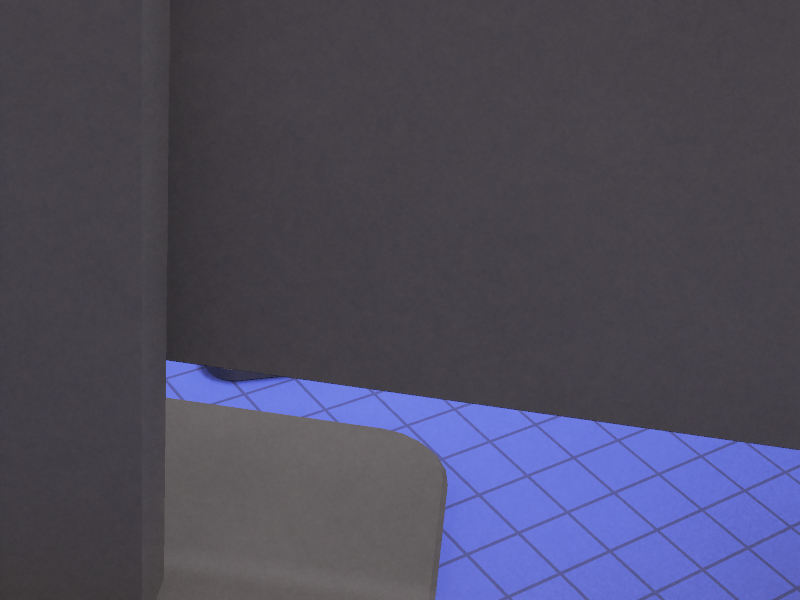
Which one is deeper in the image, the point at (x=15, y=464) or the point at (x=744, y=449)?
point at (x=744, y=449)
camera to the point at (x=266, y=282) distance pls
In centimeters, please. A rough figure will do.
35
How far into the scene is the point at (x=617, y=209), counting from the camera? In centimeters, please. A rough figure will do.
33
What's the z-distance of the point at (x=707, y=231) from the camera? In centimeters, please. A rough figure will do.
33
Estimate the real-world distance between the point at (x=321, y=194) and the point at (x=707, y=231). In centimeters, please. A rough figure will do.
10
Camera-to-point at (x=321, y=194) range? In centimeters, please. A rough figure will do.
34
Tell me the distance from the viewpoint to the point at (x=780, y=219). In centimeters, please. A rough figure will do.
33
Please determine how far apart the point at (x=617, y=209) and the point at (x=780, y=219) are. In centimeters, please. A rough figure will do.
4
